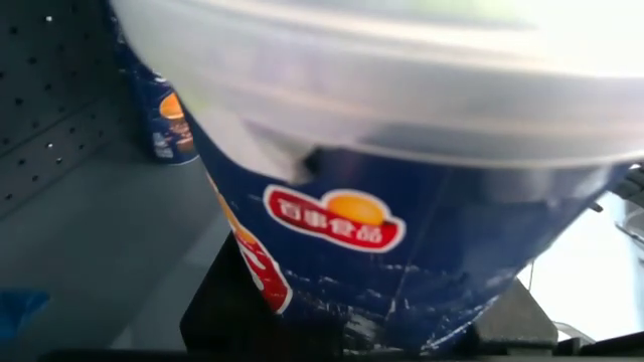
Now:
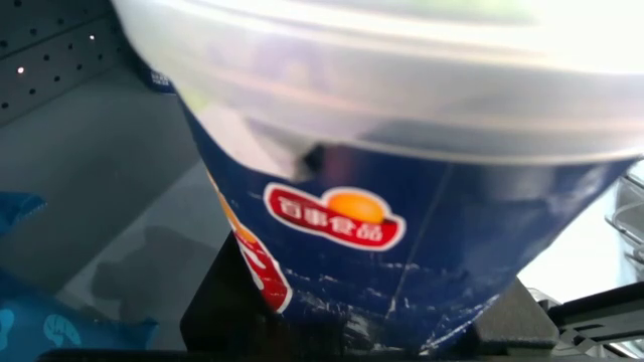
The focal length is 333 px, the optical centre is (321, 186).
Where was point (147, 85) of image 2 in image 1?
[150, 158]
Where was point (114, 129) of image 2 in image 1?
[119, 207]
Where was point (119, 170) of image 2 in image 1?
[127, 252]
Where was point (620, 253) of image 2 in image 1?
[634, 261]
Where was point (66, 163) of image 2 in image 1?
[74, 251]
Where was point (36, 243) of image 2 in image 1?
[48, 345]
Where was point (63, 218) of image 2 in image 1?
[74, 313]
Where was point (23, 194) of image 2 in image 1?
[33, 291]
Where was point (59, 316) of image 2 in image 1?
out of view
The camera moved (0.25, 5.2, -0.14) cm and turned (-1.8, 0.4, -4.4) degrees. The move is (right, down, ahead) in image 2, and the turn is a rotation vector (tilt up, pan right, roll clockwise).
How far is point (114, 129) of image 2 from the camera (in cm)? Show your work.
In image 1: (119, 207)
Lens distortion: small
Corrected for the turn = (119, 207) rotated by (1.8, -0.4, 4.4) degrees = (115, 181)
Parallax in y = 181 - 129 = 52 px
Pixels from centre = 181 - 186 = -5 px
Depth = (focal length * move down - pixels from centre * move ahead) / parallax = (333 * 5.2 - (-5) * (-0.14)) / 52 = (1731.6 - 0.7) / 52 = 1730.9 / 52 = 33.3 cm
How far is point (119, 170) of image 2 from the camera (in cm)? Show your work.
In image 1: (127, 252)
Lens distortion: small
Corrected for the turn = (127, 252) rotated by (1.8, -0.4, 4.4) degrees = (121, 226)
Parallax in y = 226 - 170 = 56 px
Pixels from centre = 226 - 186 = 40 px
Depth = (focal length * move down - pixels from centre * move ahead) / parallax = (333 * 5.2 - 40 * (-0.14)) / 56 = (1731.6 - (-5.6)) / 56 = 1737.2 / 56 = 31.0 cm
